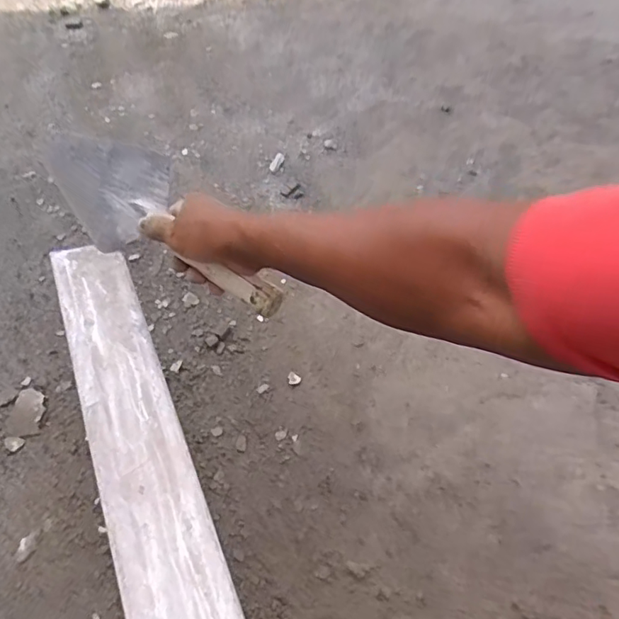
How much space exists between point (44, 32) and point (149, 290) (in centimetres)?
116.3

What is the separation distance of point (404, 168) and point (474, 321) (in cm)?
82.2

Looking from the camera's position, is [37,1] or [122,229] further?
[37,1]

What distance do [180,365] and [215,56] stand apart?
964mm

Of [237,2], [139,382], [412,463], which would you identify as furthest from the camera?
[237,2]

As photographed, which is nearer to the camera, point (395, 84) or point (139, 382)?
point (139, 382)

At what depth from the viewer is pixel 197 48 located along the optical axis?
1480mm

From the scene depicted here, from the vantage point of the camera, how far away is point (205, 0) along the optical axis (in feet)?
5.830

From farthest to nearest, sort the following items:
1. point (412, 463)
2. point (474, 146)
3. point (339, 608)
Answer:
point (474, 146)
point (412, 463)
point (339, 608)

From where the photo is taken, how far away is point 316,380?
79.6cm

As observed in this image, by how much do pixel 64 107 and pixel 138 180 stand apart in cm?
91.1

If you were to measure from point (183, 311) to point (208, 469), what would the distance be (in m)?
0.286

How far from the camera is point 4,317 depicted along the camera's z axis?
0.926 metres

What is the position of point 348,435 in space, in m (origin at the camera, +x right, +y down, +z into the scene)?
(0.054, 0.172, 0.733)

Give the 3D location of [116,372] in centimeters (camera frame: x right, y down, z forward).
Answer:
(-18.4, 6.0, 51.2)

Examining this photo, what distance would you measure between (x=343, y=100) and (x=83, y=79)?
71.3 centimetres

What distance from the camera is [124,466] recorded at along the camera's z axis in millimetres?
448

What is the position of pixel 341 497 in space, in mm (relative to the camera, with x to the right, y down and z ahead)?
(40, 241, 690)

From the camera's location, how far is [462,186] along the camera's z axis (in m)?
1.031

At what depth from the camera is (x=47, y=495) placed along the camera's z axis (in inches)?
28.19

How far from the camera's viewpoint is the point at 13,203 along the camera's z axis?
1121 mm

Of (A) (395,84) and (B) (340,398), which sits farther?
(A) (395,84)

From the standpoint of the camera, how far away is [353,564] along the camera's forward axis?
0.641 meters
